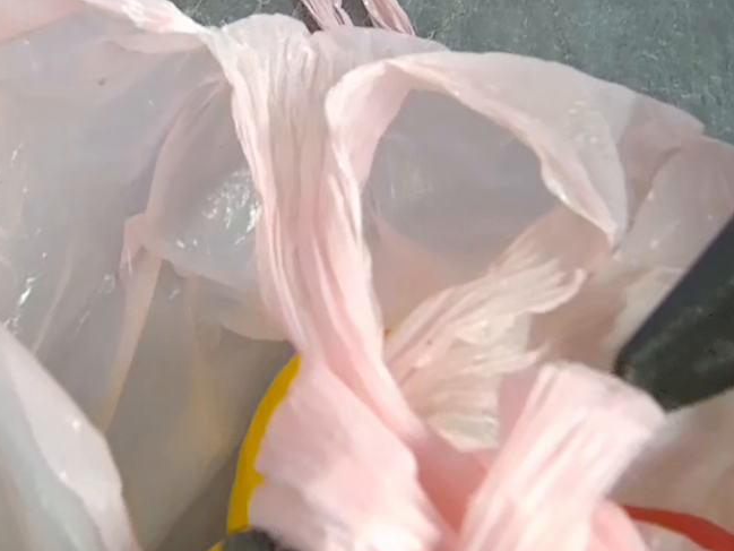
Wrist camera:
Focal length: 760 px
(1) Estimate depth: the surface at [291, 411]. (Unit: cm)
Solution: 10.0 cm.
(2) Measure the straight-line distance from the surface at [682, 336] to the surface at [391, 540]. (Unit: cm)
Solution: 5.6 cm.
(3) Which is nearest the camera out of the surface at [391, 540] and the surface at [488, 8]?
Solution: The surface at [391, 540].
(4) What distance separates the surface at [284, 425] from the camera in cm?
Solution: 9.9 cm.
